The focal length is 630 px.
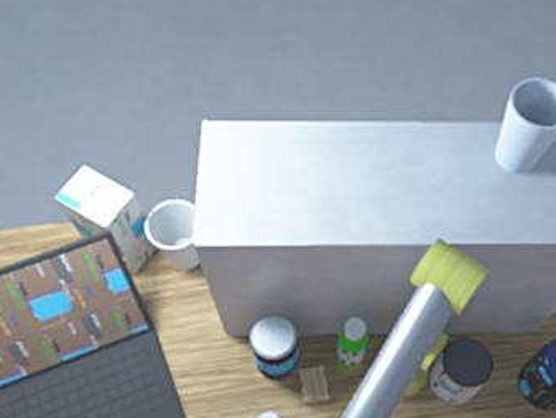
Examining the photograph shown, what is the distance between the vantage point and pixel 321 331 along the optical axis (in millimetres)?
1000

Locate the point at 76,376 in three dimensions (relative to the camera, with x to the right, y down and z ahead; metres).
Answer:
(-0.308, 0.257, 0.984)

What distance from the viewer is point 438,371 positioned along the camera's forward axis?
89.6 cm

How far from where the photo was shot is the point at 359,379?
97.1 centimetres

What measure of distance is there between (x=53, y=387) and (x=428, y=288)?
0.63m

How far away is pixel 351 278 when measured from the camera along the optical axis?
822mm

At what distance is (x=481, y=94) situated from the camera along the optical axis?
2.34m

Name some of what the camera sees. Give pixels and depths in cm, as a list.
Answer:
- bottle (352,343): 89.3 cm
- cup (527,137): 70.6 cm
- box (107,213): 94.7 cm
- laptop (50,380): 98.2 cm

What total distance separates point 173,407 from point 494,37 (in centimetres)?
208.4

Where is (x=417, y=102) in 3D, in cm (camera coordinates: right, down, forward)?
(51.5, -39.1, 233.3)

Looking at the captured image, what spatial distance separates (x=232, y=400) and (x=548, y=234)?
0.53 meters

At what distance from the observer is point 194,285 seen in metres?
1.07

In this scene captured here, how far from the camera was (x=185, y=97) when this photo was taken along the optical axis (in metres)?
2.38

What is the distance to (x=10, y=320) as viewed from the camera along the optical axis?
937mm
